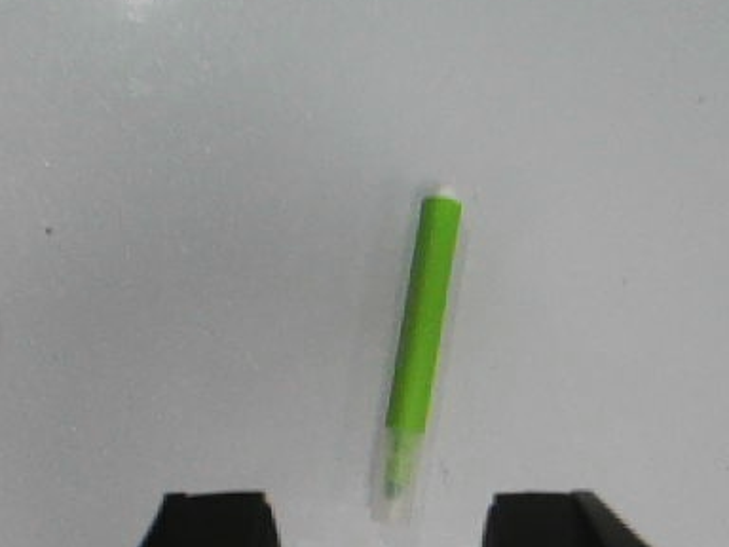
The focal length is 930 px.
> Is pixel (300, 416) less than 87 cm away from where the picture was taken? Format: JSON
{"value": true}
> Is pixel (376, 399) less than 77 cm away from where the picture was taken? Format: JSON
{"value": true}
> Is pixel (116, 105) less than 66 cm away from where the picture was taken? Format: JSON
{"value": true}
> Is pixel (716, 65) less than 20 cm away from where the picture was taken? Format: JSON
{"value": false}
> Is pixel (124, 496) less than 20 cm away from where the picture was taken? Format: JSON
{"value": false}
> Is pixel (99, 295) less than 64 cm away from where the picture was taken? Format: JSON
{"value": true}
